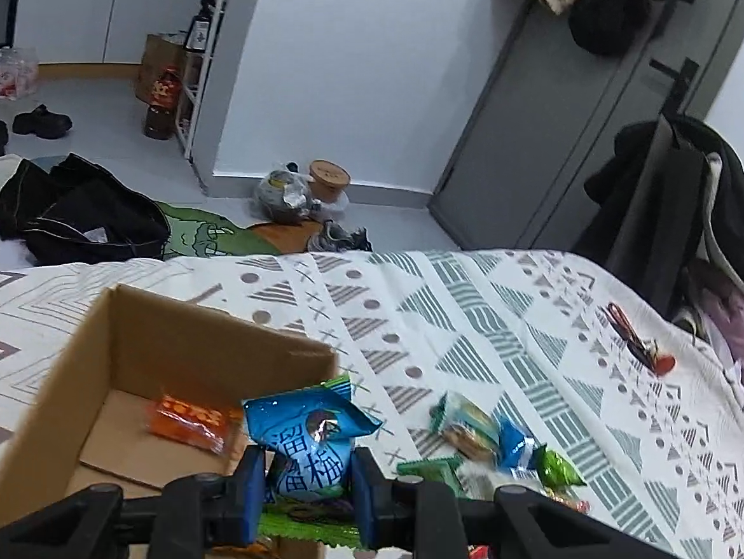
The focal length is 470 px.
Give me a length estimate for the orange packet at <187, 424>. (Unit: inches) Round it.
2 inches, roughly.
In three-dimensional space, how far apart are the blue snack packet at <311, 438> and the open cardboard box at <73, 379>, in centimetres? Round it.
Looks like 17 centimetres.
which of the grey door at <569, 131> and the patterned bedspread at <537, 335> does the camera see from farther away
The grey door is deeper.
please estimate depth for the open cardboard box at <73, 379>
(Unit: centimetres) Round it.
Around 25 centimetres.
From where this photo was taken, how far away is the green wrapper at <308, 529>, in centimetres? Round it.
Estimated at 14 centimetres.
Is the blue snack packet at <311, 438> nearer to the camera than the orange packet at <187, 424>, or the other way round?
Going with the blue snack packet.
